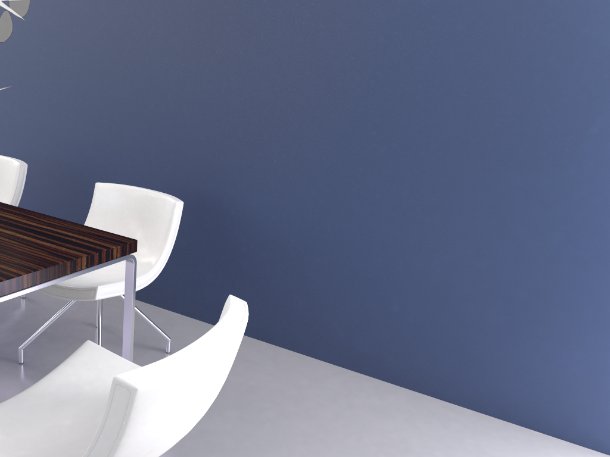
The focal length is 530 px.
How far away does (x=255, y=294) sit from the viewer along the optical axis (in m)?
2.90

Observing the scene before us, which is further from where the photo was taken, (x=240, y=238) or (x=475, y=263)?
(x=240, y=238)

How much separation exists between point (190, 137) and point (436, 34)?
4.52 feet

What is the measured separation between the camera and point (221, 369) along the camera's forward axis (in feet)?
4.07

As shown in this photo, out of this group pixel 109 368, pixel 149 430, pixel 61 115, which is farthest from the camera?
pixel 61 115

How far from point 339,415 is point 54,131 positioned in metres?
2.41

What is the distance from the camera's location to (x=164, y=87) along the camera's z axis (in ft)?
9.46

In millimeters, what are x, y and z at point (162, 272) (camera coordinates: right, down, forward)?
(-842, 260, 3132)

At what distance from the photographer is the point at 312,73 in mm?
2528

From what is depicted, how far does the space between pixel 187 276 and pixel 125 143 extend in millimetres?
850

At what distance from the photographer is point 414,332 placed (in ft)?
8.41

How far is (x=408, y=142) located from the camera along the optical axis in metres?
2.40

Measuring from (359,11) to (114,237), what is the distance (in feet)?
4.78

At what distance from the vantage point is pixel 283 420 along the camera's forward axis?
89.1 inches

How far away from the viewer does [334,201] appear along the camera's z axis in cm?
261

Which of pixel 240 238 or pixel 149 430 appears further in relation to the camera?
pixel 240 238

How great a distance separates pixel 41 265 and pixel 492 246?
179cm

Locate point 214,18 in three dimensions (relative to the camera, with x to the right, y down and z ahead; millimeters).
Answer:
(-461, -1067, 2683)

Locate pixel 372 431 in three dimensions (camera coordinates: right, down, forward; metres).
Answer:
(0.29, 0.87, 2.27)

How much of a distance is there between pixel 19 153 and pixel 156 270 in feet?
5.54

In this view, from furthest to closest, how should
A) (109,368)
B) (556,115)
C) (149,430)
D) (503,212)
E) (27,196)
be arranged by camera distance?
(27,196)
(503,212)
(556,115)
(109,368)
(149,430)

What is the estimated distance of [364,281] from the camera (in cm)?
262

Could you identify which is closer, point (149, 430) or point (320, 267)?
point (149, 430)
